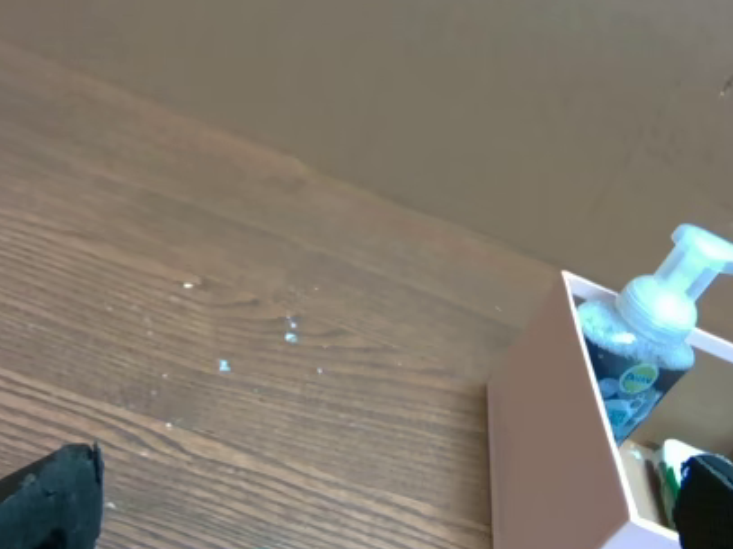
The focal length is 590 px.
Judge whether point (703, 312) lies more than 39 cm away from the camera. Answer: yes
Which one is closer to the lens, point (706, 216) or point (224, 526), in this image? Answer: point (224, 526)
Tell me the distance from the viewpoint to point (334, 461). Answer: 30.7 cm
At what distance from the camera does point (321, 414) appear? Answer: 33.0 cm
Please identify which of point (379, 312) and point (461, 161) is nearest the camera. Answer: point (379, 312)
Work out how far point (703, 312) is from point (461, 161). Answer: 33.8 cm
